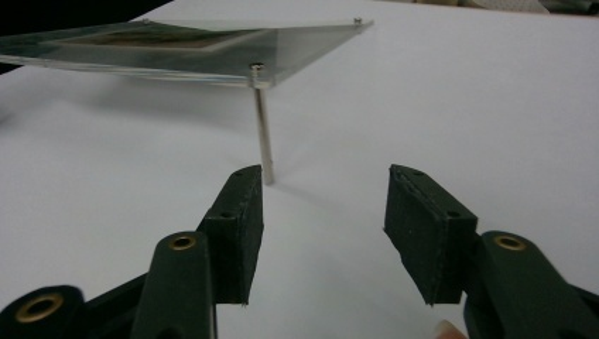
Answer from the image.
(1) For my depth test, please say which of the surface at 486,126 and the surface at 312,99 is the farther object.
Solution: the surface at 312,99
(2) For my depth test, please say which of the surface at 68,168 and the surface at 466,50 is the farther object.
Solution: the surface at 466,50
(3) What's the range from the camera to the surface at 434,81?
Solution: 24 centimeters
